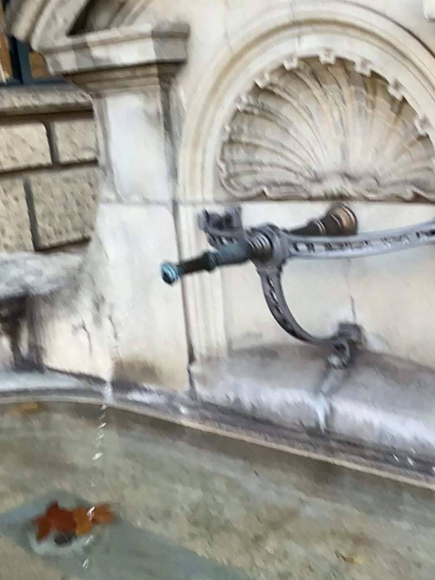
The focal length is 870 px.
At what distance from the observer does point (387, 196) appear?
1982 mm

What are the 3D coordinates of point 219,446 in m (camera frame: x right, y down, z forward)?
(0.01, 0.43, 2.42)

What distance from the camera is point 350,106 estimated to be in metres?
1.98

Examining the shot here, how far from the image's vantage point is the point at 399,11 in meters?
1.75

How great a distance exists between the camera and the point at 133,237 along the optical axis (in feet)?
7.99

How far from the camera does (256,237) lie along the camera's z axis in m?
1.90

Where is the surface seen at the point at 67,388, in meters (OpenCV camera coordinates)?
(-0.47, 0.31, 2.76)

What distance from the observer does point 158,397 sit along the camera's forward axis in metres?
2.50

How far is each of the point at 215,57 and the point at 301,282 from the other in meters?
0.60

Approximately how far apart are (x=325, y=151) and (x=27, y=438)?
61.0 inches

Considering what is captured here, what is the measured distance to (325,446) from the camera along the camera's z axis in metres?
2.11

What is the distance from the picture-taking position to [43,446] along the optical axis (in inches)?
117

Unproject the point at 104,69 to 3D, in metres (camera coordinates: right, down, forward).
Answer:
(-0.30, -0.58, 2.30)

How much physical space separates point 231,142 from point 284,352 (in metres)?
0.55

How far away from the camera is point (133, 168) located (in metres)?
2.36
